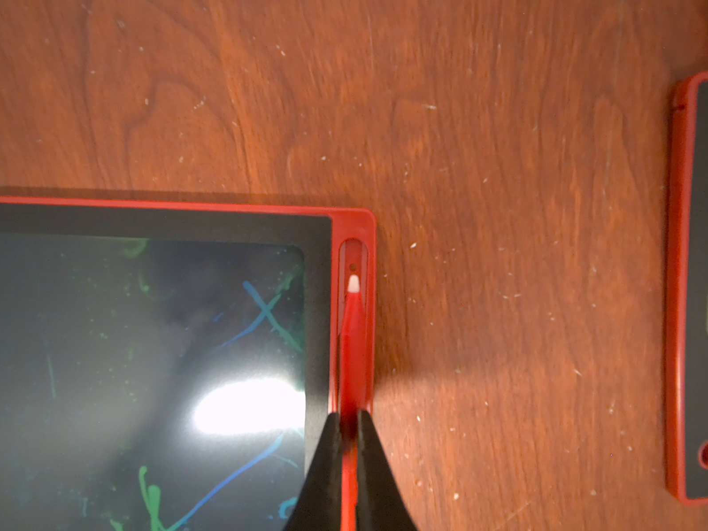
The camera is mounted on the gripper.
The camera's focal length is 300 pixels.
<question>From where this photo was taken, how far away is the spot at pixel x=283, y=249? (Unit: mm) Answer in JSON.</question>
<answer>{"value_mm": 102}</answer>
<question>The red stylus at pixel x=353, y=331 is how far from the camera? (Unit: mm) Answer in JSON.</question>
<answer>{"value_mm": 98}</answer>
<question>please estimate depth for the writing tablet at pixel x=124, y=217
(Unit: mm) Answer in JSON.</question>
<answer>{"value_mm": 100}</answer>
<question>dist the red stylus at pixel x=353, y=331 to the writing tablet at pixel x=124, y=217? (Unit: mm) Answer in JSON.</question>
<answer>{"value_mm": 85}</answer>
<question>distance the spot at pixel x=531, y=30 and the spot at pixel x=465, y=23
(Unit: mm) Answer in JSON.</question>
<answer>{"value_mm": 21}</answer>
